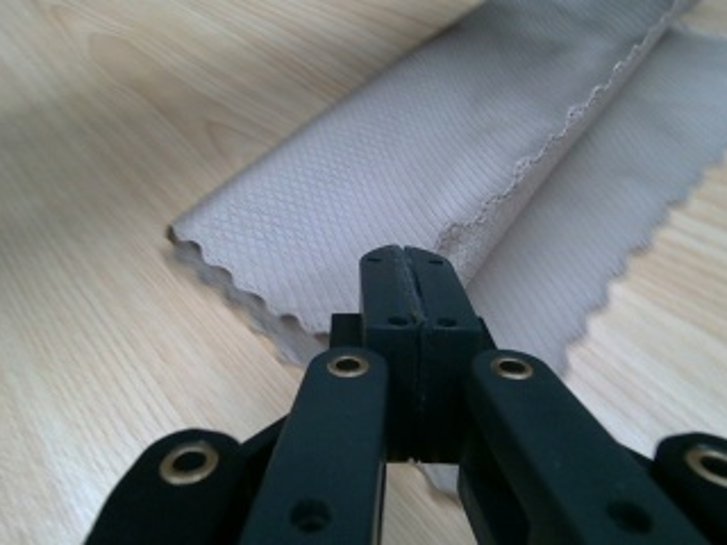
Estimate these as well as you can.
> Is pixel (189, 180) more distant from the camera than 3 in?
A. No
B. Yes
B
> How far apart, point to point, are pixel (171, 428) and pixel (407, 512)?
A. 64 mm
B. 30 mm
A
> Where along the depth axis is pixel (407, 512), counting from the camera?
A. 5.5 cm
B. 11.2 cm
B
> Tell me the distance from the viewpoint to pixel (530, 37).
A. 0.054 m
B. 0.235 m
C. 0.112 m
B
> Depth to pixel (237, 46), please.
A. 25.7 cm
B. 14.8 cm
A
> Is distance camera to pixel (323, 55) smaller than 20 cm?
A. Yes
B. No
B
